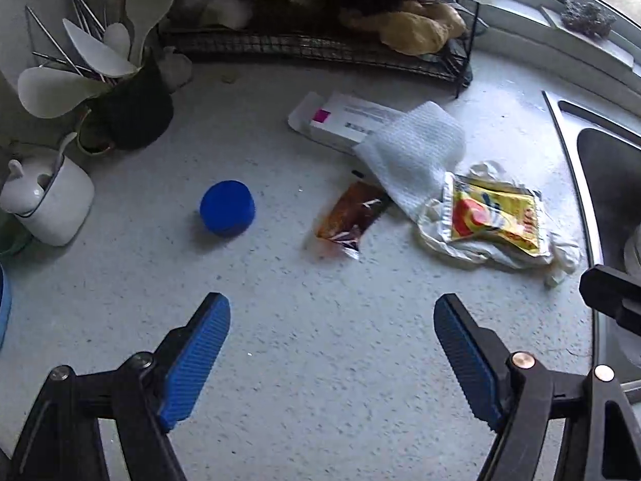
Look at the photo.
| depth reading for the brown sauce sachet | 0.24m |
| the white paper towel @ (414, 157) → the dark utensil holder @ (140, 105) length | 0.26m |
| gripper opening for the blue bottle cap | 0.05m |
